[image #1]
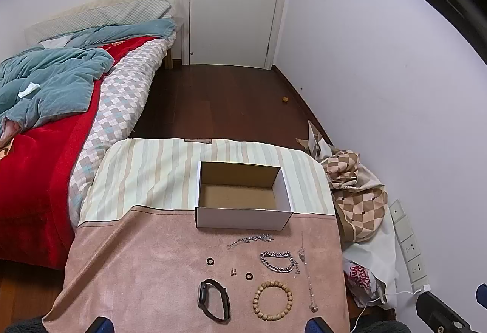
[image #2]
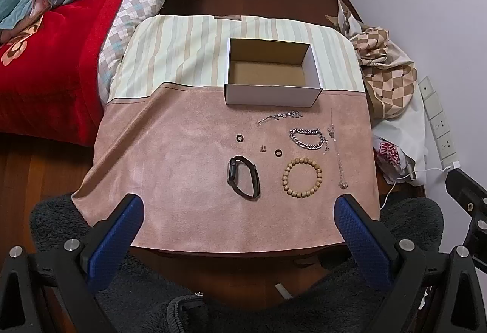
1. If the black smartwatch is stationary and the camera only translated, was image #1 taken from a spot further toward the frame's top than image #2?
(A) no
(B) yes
B
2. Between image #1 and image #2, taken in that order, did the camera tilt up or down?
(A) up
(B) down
B
